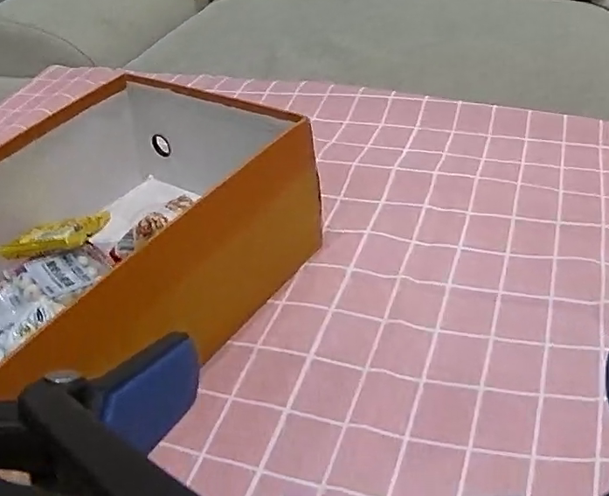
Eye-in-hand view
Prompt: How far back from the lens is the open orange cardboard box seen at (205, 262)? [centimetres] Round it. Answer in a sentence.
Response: From the lens, the open orange cardboard box seen at (205, 262) is about 41 cm away.

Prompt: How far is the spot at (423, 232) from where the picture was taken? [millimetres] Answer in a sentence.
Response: Seen from the camera, the spot at (423, 232) lies at a depth of 523 mm.

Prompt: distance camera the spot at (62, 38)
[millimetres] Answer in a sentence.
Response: Seen from the camera, the spot at (62, 38) lies at a depth of 913 mm.

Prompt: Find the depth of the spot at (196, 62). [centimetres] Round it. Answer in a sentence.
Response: The spot at (196, 62) is at a depth of 87 cm.

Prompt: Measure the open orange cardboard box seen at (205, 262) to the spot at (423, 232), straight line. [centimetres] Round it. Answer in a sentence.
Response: A string stretched from the open orange cardboard box seen at (205, 262) to the spot at (423, 232) would measure 19 cm.

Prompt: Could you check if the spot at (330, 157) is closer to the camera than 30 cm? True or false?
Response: False.

